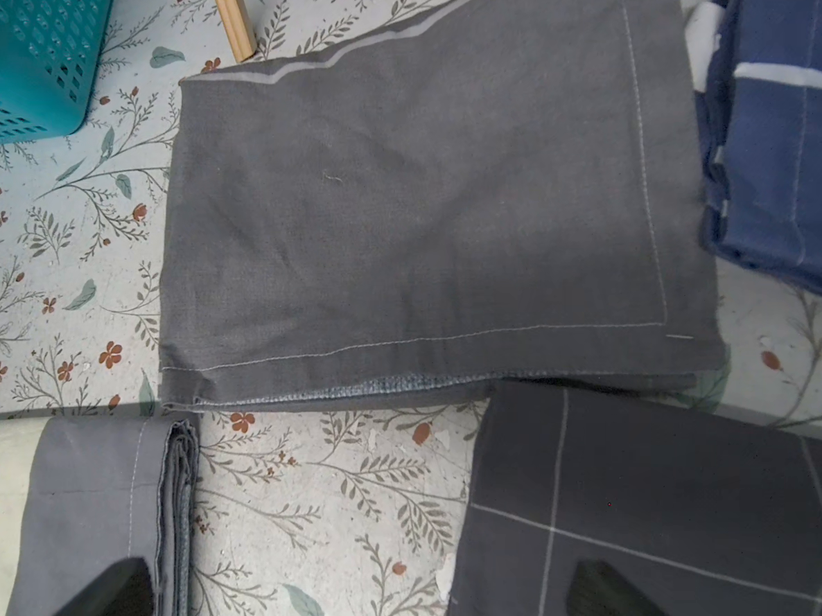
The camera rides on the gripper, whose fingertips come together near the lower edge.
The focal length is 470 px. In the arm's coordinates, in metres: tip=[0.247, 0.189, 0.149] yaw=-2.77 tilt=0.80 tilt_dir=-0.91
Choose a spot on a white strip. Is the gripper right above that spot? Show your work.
White strip: at (793, 75)
Where the gripper would land: (451, 524)
Gap right in the picture ≈ 0.165 m
Gap up in the picture ≈ 0.183 m
Picture right, in the arm's axes = (cos(yaw), sin(yaw)) = (cos(-2.77), sin(-2.77)) = (-0.932, -0.363)
Picture up, in the arm's axes = (-sin(yaw), cos(yaw)) = (0.363, -0.932)
Move = gap right × picture right + gap up × picture up = 0.165 × (-0.932, -0.363) + 0.183 × (0.363, -0.932) = (-0.087, -0.230) m
Target = tip + move = (0.247, 0.189) + (-0.087, -0.230) = (0.160, -0.041) m
Distance to move = √((-0.087)² + (-0.230)²) = 0.246 m
Lined up (within 0.02 m)? 0.246 ≥ 0.02, so no
